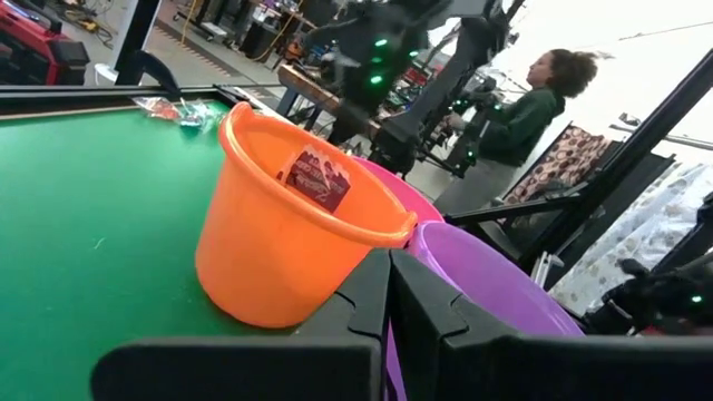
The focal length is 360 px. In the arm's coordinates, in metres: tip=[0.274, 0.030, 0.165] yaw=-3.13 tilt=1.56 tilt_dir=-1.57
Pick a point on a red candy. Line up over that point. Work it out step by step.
Red candy: pixel (318, 177)
Spot straight below the gripper: below the image
Offset right in the image: about -0.018 m
Offset up in the image: about 0.258 m
Image right, in the arm's axes = (cos(yaw), sin(yaw)) = (cos(-3.13), sin(-3.13)) = (-1.000, -0.012)
Image up, in the arm's axes = (-sin(yaw), cos(yaw)) = (0.012, -1.000)
Move = offset right * image right + offset up * image up = -0.018 * (-1.000, -0.012) + 0.258 * (0.012, -1.000) = (0.021, -0.258) m
Goal = tip + move = (0.274, 0.030) + (0.021, -0.258) = (0.295, -0.228) m
Length of the move = sqrt(0.021^2 + (-0.258)^2) = 0.259 m
Lined up to begin with (within 0.02 m)? 0.259 >= 0.02, so no
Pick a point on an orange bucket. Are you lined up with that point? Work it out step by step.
Orange bucket: pixel (279, 223)
Spot straight below the gripper: below the image
Offset right in the image: about -0.033 m
Offset up in the image: about 0.115 m
Image right, in the arm's axes = (cos(yaw), sin(yaw)) = (cos(-3.13), sin(-3.13)) = (-1.000, -0.012)
Image up, in the arm's axes = (-sin(yaw), cos(yaw)) = (0.012, -1.000)
Move = offset right * image right + offset up * image up = -0.033 * (-1.000, -0.012) + 0.115 * (0.012, -1.000) = (0.034, -0.115) m
Goal = tip + move = (0.274, 0.030) + (0.034, -0.115) = (0.308, -0.085) m
Length of the move = sqrt(0.034^2 + (-0.115)^2) = 0.120 m
Lined up (within 0.02 m)? 0.120 >= 0.02, so no
